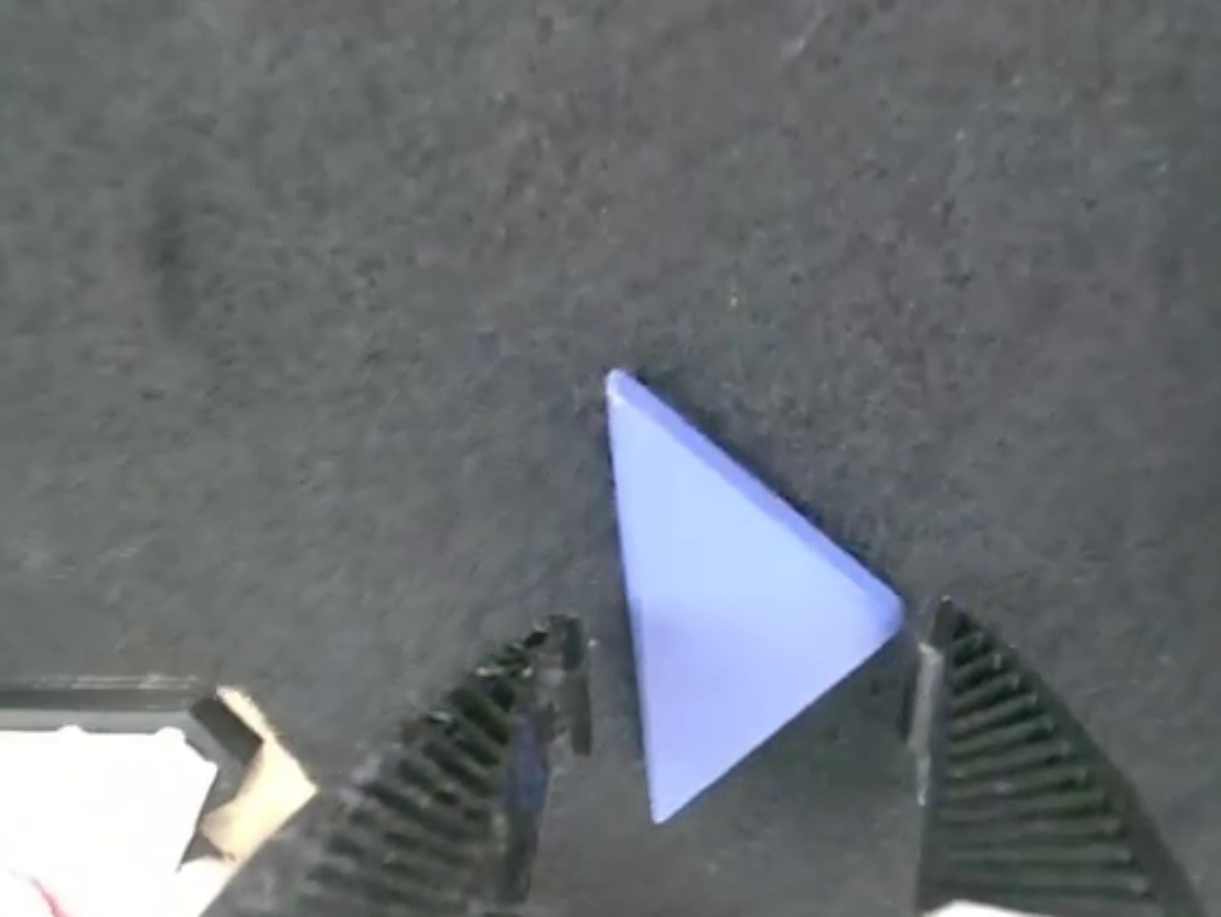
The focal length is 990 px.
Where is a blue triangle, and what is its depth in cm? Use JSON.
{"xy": [721, 559], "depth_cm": 12.6}
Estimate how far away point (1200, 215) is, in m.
0.106
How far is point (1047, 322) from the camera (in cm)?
11.2
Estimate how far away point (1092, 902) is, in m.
0.083
